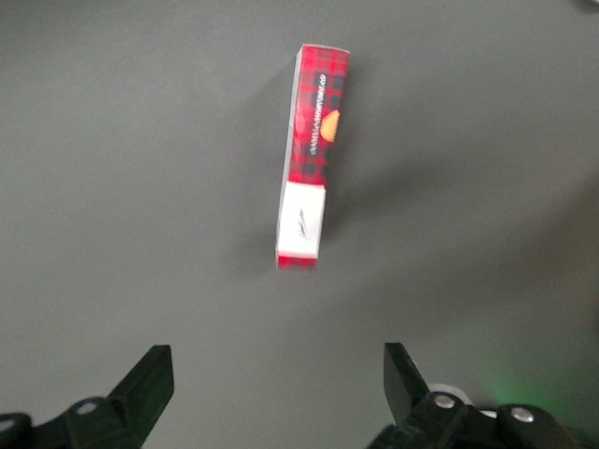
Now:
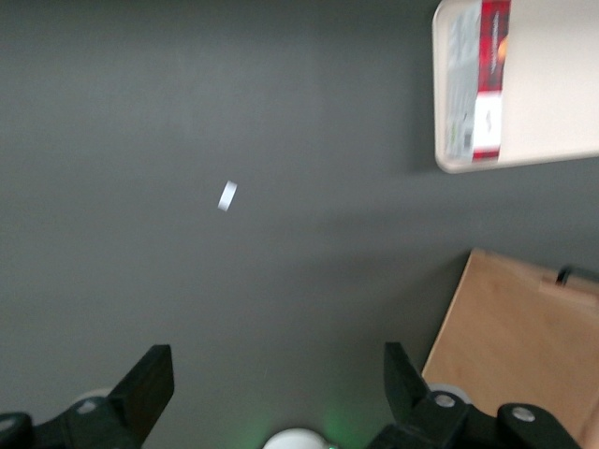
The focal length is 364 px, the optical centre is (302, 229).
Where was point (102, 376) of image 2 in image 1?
[228, 425]
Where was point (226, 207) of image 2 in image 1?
hidden
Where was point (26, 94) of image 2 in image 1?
out of view
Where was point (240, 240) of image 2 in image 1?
[338, 216]
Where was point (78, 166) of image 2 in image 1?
[101, 196]
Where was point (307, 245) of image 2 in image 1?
[428, 191]
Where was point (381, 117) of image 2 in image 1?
out of view
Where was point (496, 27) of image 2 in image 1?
out of view
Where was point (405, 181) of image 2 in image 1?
[548, 47]
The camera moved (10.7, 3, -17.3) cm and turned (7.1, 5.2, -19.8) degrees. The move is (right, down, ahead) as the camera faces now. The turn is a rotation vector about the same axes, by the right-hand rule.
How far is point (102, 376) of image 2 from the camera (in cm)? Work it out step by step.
Same point in image 1: (228, 425)
Lens distortion: small
With the camera's turn undone = (228, 425) rotated by (-7.1, -5.2, 19.8) degrees = (109, 446)
Disparity in y = 446 - 376 = 70 px
Pixels from centre = 446 - 229 = 217 px
Depth = (focal length * move down - pixels from centre * move ahead) / disparity = (364 * 3 - 217 * (-17.3)) / 70 = (1092 - (-3754.1)) / 70 = 4846.1 / 70 = 69.2 cm
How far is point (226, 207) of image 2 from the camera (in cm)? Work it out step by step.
Same point in image 1: hidden, so can't triangulate
Estimated depth: about 62.1 cm
